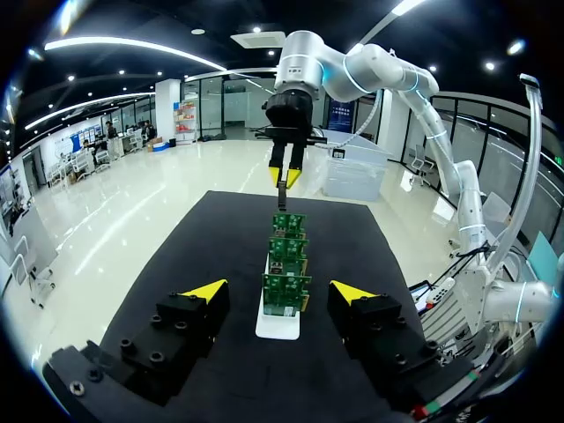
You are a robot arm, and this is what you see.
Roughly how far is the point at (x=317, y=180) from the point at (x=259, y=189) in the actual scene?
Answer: 0.84 m
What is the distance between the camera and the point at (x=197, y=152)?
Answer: 4.33 m
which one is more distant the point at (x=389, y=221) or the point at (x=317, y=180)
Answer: the point at (x=317, y=180)
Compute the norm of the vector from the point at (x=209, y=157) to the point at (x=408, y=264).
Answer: 4.27 m
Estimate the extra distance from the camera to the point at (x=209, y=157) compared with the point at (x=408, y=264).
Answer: 2.53 m
